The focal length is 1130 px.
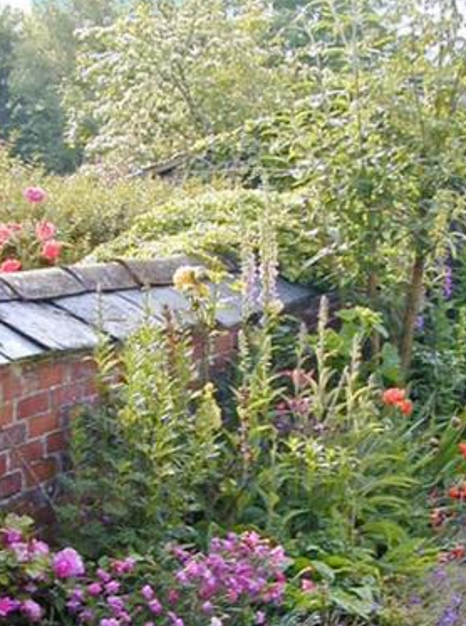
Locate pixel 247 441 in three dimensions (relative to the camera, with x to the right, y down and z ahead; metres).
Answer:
(0.06, 0.50, 4.36)

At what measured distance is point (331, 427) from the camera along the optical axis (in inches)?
193

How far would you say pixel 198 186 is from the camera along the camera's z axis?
354 inches

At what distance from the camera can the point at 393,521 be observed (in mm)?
4987

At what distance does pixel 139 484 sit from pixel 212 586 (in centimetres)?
43

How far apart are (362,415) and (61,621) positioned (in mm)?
1994

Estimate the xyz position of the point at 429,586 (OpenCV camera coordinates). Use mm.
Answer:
(795, 1103, 4471)

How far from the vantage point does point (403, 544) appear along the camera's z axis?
4689 millimetres

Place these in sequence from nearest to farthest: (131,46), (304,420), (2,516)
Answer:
(2,516)
(304,420)
(131,46)

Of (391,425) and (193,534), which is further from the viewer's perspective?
(391,425)

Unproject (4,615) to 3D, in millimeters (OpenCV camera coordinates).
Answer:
(-618, 816, 2973)

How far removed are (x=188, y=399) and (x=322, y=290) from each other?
2950mm

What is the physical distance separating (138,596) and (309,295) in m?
3.60

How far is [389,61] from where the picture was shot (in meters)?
6.48

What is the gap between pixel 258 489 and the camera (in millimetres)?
4283

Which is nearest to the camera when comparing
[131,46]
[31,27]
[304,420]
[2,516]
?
[2,516]

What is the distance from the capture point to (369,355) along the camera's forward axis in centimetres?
657

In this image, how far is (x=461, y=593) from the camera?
4559 millimetres

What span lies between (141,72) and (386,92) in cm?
870

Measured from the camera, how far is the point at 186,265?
5.56 meters

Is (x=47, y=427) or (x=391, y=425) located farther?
(x=391, y=425)

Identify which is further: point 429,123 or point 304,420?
point 429,123

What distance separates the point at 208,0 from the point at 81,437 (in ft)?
44.5
